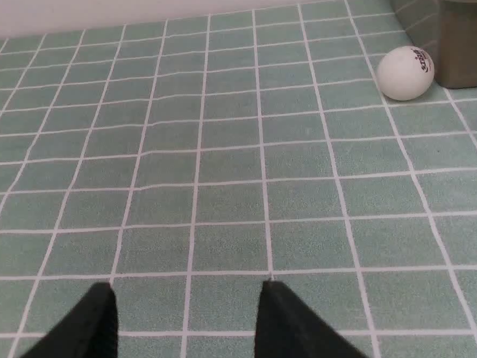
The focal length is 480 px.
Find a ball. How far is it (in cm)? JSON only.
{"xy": [407, 67], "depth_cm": 35.3}
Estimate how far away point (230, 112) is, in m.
0.397
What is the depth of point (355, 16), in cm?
48.7
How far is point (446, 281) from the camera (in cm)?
25.9
